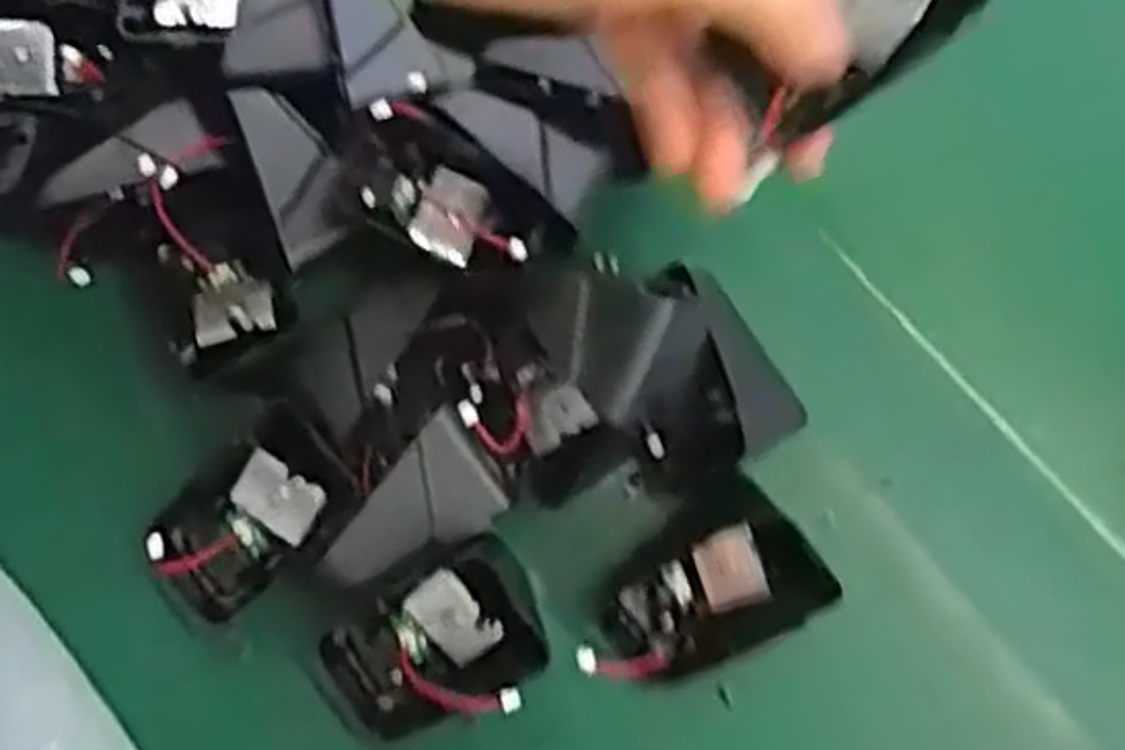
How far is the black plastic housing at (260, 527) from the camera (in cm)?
39.3
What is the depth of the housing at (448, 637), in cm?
39.0
